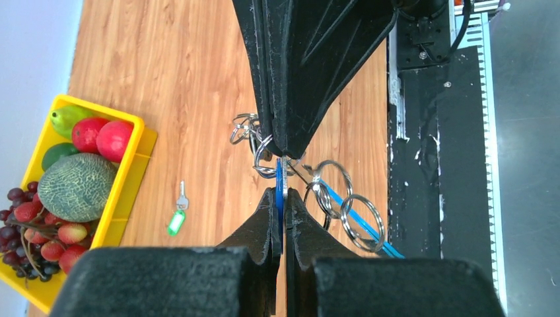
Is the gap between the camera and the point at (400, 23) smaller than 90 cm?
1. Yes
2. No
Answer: 1. Yes
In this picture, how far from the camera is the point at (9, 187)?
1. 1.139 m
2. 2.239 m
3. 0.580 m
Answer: 3. 0.580 m
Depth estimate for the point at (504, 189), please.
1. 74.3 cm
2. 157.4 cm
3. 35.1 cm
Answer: 3. 35.1 cm
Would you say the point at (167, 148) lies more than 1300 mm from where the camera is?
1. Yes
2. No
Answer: 2. No
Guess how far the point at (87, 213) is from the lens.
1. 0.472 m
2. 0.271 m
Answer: 1. 0.472 m
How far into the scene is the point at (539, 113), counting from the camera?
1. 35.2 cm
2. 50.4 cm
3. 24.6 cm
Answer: 1. 35.2 cm
